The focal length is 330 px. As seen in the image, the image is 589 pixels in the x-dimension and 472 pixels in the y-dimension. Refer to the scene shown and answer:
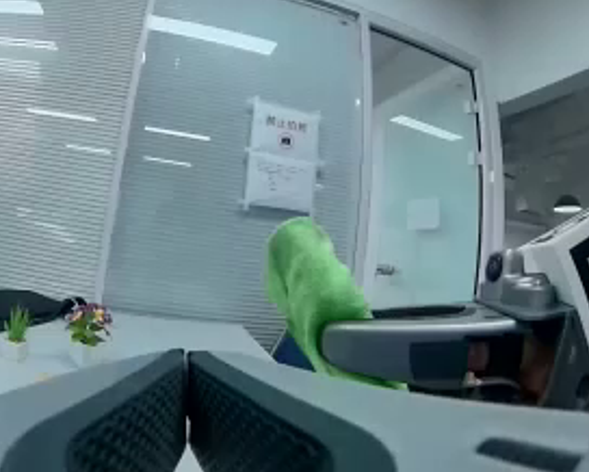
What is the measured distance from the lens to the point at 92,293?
108.2cm

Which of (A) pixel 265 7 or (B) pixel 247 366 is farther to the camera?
(A) pixel 265 7

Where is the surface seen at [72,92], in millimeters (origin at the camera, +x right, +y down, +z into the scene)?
(-857, -581, 1013)

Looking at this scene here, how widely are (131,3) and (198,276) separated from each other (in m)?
1.256

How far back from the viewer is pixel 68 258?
103.7 cm

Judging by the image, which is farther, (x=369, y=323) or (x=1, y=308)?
(x=1, y=308)

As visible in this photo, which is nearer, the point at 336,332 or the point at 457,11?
the point at 336,332

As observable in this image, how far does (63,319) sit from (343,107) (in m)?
1.486

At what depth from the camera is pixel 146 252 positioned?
1175 millimetres

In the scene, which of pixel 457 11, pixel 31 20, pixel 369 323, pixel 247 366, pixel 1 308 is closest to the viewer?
pixel 247 366

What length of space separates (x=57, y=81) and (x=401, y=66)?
1804mm

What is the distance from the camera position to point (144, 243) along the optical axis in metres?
1.170

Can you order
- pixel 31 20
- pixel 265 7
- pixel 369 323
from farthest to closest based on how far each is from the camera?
pixel 265 7 > pixel 31 20 > pixel 369 323

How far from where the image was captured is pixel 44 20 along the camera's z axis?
3.057 ft

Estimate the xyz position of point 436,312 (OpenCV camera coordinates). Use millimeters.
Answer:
(99, 53, 236)

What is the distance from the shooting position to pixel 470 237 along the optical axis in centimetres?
198.5

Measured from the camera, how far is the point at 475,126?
6.624 ft

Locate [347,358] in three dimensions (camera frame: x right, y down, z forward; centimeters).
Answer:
(3.1, 6.6, 18.3)

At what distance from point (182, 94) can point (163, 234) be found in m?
0.600

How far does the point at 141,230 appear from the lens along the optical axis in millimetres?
1166

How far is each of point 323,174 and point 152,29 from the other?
1004 mm

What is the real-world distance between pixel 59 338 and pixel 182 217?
659 millimetres

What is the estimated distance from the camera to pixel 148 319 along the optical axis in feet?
3.682
